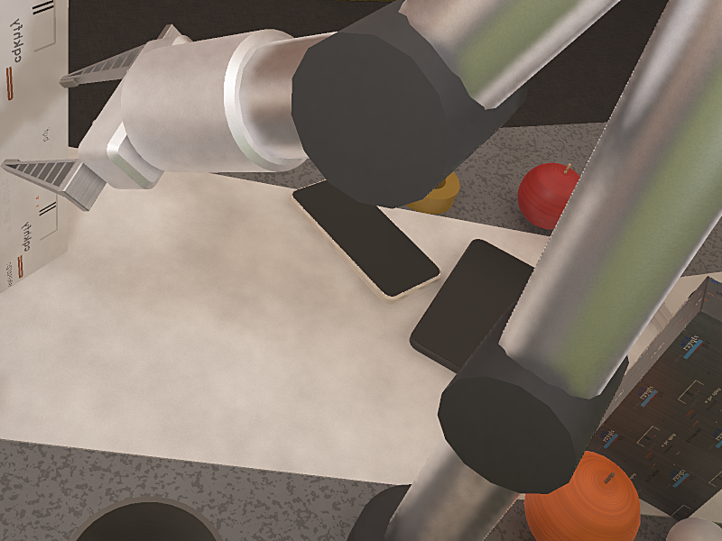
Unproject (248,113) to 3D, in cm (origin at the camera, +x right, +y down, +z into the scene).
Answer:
(-4.5, -6.3, 32.3)

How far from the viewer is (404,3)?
10.86 inches

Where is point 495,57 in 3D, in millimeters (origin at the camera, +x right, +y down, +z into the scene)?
(43, -68, 255)

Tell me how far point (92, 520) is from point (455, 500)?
0.174 metres

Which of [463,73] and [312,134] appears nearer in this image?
[463,73]

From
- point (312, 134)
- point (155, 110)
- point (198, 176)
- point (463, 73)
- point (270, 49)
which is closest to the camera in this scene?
point (463, 73)

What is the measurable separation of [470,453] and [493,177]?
1.635 ft

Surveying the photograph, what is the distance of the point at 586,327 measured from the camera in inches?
11.97

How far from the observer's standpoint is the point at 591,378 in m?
0.324

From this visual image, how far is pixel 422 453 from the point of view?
566 millimetres

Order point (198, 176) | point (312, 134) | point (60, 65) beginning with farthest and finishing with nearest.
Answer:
point (198, 176) → point (60, 65) → point (312, 134)

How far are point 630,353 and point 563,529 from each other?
9.38 inches

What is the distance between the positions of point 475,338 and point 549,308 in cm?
33.5

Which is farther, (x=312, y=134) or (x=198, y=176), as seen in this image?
(x=198, y=176)

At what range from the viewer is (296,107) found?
28.8cm

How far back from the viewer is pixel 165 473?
50.7cm

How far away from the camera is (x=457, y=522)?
1.348 feet

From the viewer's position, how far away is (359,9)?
283.3 centimetres

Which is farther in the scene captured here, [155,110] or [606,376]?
[155,110]

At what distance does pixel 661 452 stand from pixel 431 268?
236mm

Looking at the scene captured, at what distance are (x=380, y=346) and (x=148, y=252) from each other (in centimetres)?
19.5

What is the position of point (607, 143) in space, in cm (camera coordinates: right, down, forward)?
(8.3, -4.3, 27.2)

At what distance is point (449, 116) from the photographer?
0.846 ft
